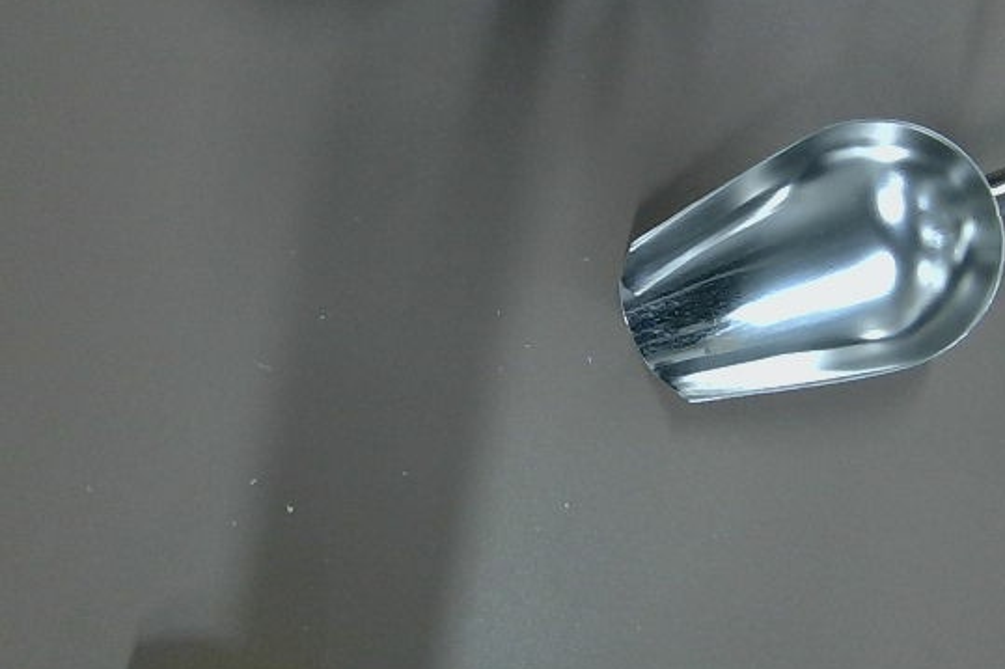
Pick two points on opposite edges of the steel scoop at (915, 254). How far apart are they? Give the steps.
Physical span: about 9.3 cm
Opposite edges: (891, 120), (934, 356)
Span in the image = sqrt((934 - 891)^2 + (356 - 120)^2) = 240 px
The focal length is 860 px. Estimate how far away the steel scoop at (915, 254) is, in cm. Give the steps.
Depth = focal length * physical span / span in the image = 860 * 9.3 / 240 = 33.3 cm
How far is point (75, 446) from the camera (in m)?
0.37
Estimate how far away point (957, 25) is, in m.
0.36
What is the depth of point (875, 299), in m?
0.35
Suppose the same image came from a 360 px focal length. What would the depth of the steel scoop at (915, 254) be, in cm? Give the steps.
Depth = focal length * physical span / span in the image = 360 * 9.3 / 240 = 14.0 cm
